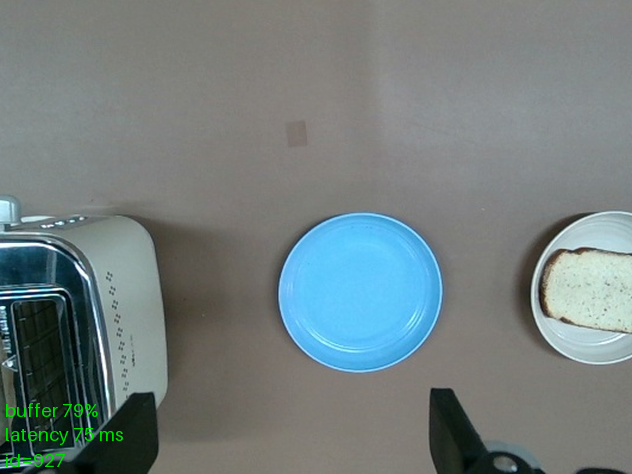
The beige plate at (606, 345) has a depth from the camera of 59 cm.
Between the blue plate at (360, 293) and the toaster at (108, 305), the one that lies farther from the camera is the blue plate.
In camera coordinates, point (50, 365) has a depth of 41 cm.
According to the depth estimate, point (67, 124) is 54 cm from the camera.
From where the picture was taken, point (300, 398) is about 60 cm away.
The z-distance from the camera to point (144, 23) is 52 cm.
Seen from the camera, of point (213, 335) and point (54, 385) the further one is point (213, 335).
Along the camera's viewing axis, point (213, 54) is 53 cm out.
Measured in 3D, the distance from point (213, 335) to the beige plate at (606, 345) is 50 cm.
